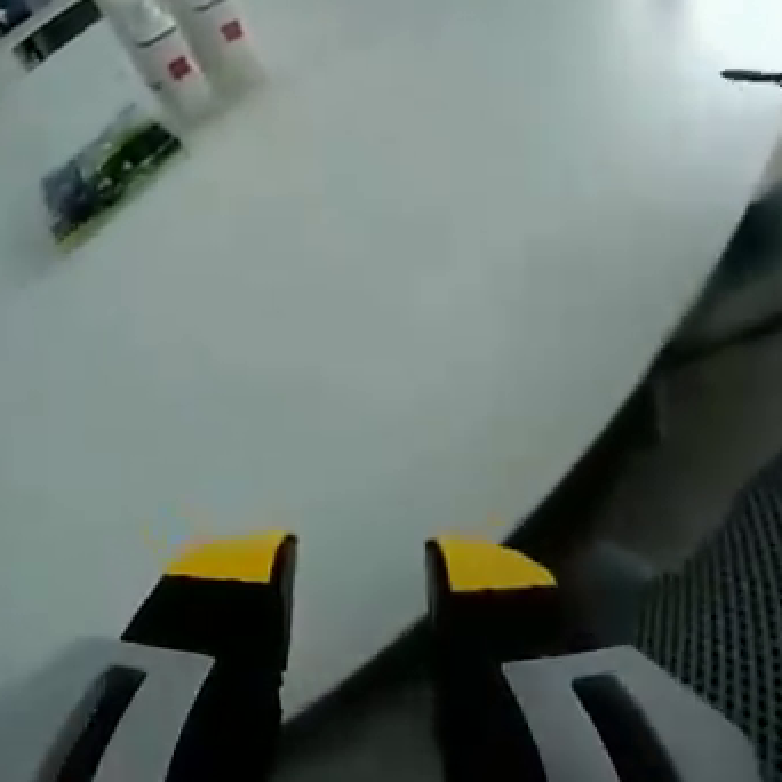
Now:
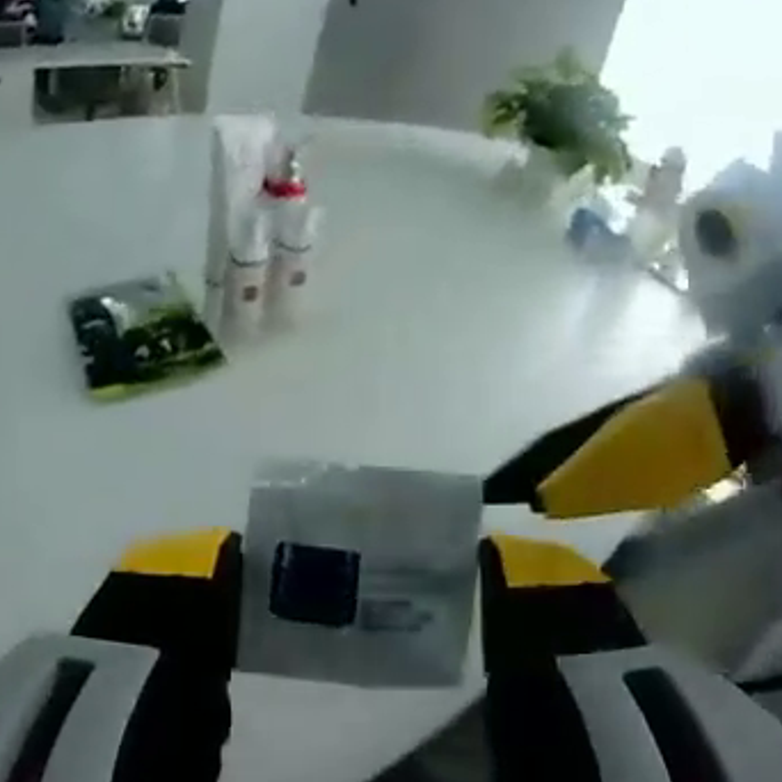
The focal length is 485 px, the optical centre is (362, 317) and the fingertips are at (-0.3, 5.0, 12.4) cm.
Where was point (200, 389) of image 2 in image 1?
[167, 182]
